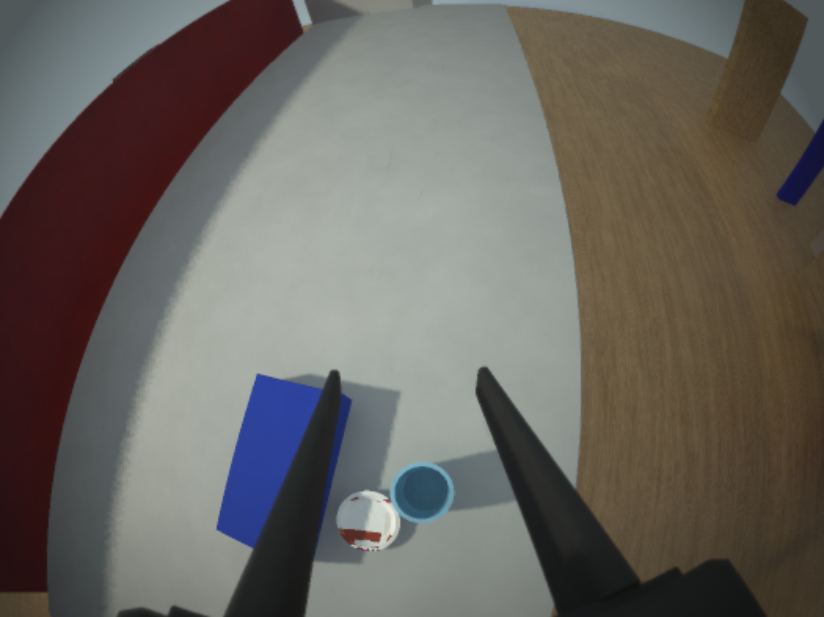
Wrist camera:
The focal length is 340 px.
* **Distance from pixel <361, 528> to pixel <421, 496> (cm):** 5.7 cm
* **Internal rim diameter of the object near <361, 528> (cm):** 4.6 cm
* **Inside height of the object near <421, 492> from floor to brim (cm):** 3.5 cm
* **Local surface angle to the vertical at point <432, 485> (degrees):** 90 deg
